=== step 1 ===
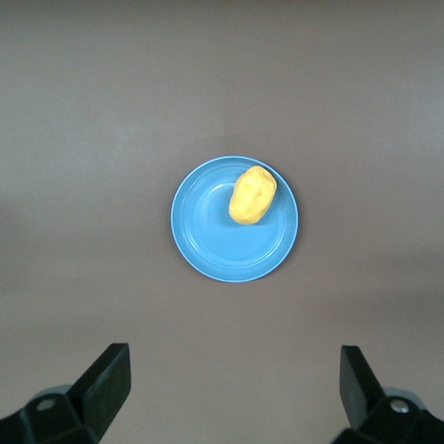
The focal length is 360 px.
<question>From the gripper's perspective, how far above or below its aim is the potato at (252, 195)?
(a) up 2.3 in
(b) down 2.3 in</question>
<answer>(a) up 2.3 in</answer>
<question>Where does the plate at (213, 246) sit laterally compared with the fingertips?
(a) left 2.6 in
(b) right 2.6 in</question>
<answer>(a) left 2.6 in</answer>
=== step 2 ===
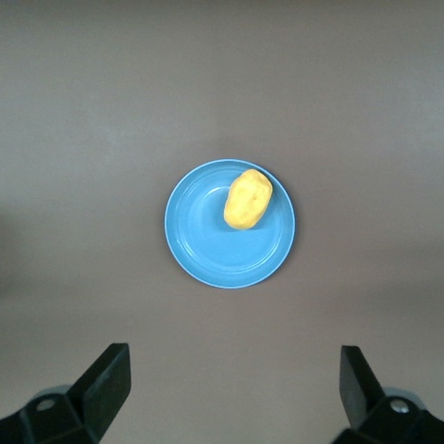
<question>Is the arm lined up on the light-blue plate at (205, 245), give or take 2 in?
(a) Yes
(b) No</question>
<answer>(b) No</answer>
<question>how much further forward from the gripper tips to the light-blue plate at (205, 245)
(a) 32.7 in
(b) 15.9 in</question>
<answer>(b) 15.9 in</answer>
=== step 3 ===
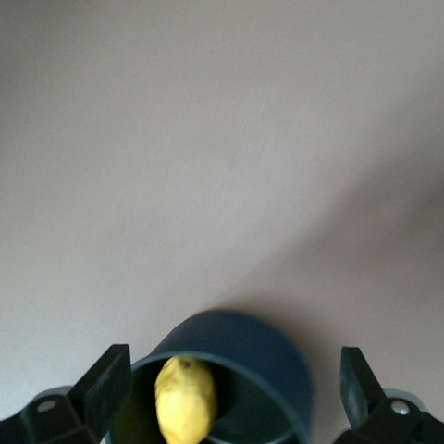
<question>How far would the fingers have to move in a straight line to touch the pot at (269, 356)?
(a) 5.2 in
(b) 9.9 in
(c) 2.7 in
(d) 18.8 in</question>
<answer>(a) 5.2 in</answer>
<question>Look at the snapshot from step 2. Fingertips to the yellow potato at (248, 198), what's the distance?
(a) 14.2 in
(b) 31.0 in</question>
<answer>(a) 14.2 in</answer>
